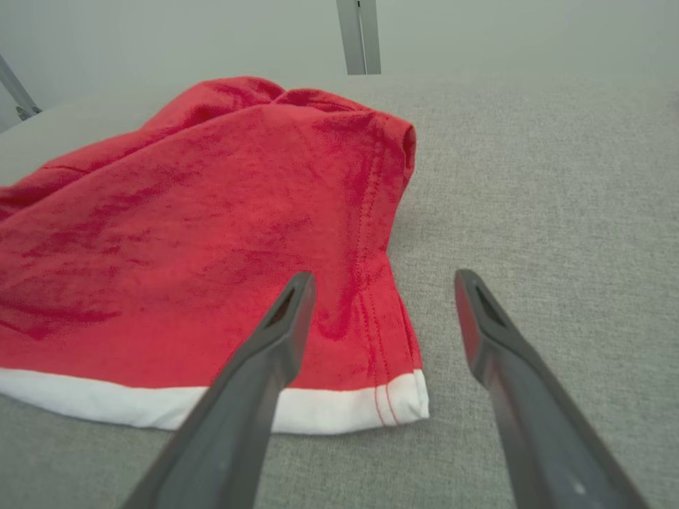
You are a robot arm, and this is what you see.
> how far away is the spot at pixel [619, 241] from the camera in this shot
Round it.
17 centimetres
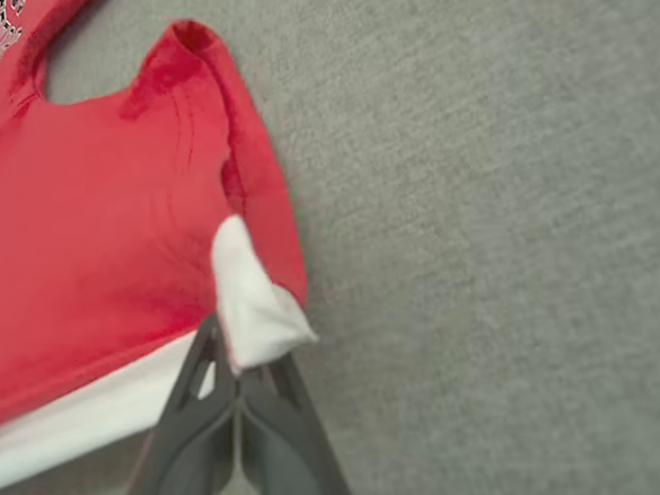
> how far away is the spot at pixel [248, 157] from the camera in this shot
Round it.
16 centimetres
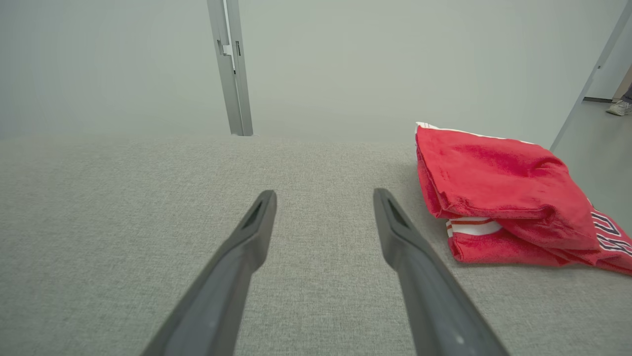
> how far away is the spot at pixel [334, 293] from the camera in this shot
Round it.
20 centimetres
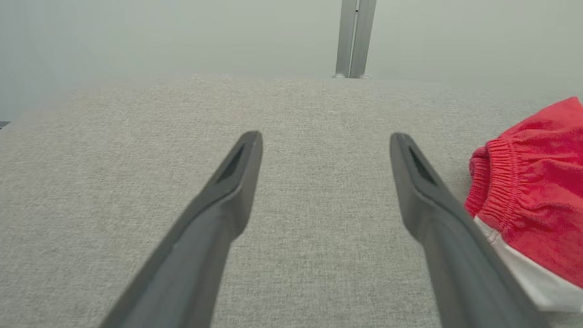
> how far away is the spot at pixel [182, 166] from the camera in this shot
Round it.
29 centimetres
